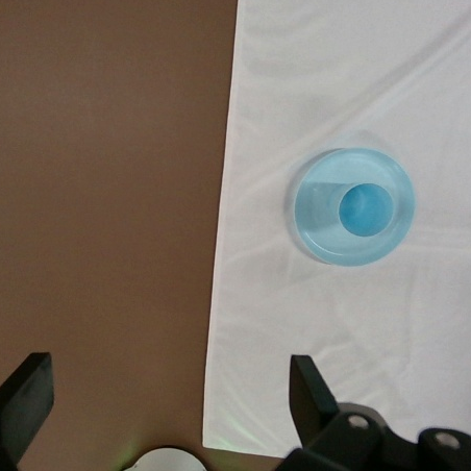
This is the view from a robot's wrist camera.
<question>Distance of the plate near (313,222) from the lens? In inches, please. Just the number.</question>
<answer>25.0</answer>
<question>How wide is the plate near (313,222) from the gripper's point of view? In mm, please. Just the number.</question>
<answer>191</answer>
